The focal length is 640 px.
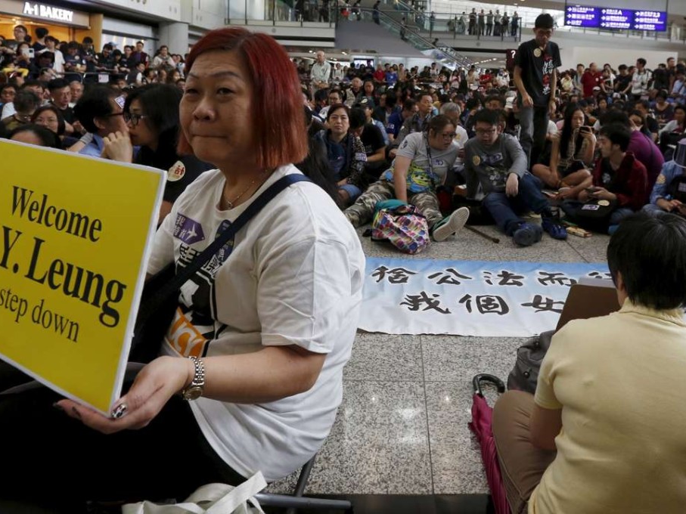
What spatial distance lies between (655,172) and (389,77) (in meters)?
12.4

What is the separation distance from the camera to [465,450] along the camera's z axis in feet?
7.15

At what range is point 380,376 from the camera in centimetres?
273

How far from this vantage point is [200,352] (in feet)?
4.50

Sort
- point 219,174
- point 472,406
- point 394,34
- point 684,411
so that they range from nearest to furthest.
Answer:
point 684,411, point 219,174, point 472,406, point 394,34

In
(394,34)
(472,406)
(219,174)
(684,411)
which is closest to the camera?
(684,411)

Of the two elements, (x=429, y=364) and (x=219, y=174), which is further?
(x=429, y=364)

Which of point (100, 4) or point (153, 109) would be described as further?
point (100, 4)

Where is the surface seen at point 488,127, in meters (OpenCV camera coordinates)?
(1.17, -1.04, 5.10)

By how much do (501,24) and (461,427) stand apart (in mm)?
24201

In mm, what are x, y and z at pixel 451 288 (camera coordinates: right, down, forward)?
(654, 190, 3846)

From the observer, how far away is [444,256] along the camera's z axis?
4.56 m

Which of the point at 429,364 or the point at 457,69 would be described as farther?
the point at 457,69

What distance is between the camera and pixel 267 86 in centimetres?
126

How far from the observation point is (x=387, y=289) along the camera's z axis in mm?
3790

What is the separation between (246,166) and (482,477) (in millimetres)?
1305

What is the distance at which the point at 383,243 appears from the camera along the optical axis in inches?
191

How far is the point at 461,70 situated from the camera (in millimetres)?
19191

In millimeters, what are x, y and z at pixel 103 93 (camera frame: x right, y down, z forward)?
(-1214, -832, 3274)

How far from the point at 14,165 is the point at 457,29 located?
2488cm

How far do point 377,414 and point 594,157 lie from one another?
551 centimetres

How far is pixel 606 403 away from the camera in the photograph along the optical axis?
1.20 metres

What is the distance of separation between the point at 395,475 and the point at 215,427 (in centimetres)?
94
